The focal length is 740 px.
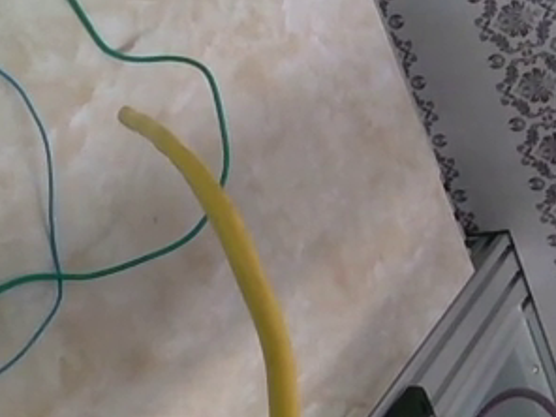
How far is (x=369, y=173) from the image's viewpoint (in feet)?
1.833

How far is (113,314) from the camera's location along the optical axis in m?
0.382

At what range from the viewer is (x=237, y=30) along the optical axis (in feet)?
1.554

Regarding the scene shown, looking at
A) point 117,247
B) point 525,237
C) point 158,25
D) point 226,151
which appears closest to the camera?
point 117,247

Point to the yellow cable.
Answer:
(258, 301)

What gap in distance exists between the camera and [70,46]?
1.253 feet

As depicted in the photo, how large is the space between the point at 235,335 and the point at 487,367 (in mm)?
307

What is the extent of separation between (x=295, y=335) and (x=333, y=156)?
13.2cm

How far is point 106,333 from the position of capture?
37.6 centimetres

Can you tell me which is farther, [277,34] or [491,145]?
[491,145]

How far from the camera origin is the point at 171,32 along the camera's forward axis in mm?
433

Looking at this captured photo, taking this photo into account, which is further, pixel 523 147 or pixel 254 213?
pixel 523 147

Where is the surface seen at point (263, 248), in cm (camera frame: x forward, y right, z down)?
(46.8, -0.9, 2.6)

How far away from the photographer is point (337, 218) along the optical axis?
0.525 m

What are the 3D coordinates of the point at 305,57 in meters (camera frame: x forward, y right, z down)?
(0.519, 0.019, -0.105)

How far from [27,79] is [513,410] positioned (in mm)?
539

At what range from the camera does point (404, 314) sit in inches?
22.47

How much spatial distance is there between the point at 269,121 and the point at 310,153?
0.143 ft
